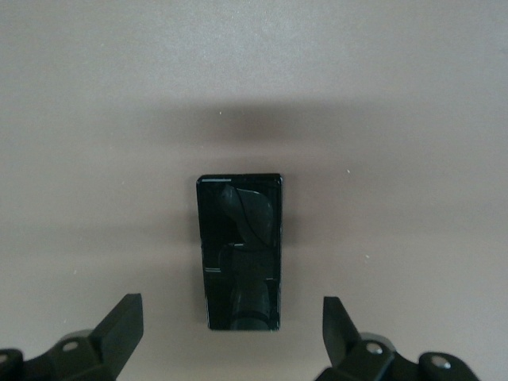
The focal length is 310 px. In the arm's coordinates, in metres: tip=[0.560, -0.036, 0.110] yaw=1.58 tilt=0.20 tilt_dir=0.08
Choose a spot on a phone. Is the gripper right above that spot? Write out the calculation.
Phone: pixel (240, 251)
Spot straight below the gripper: (240, 224)
Gap right in the image: about 0.000 m
Gap up in the image: about -0.026 m
Image right, in the arm's axes = (cos(yaw), sin(yaw)) = (cos(1.58), sin(1.58)) = (-0.009, 1.000)
Image up, in the arm's axes = (-sin(yaw), cos(yaw)) = (-1.000, -0.009)
Move = gap right * image right + gap up * image up = 0.000 * (-0.009, 1.000) + (-0.026) * (-1.000, -0.009) = (0.026, 0.000) m
Goal = tip + move = (0.560, -0.036) + (0.026, 0.000) = (0.586, -0.036) m
Distance to move = sqrt(0.026^2 + 0.000^2) = 0.026 m
Lined up (within 0.02 m)? 0.026 >= 0.02, so no
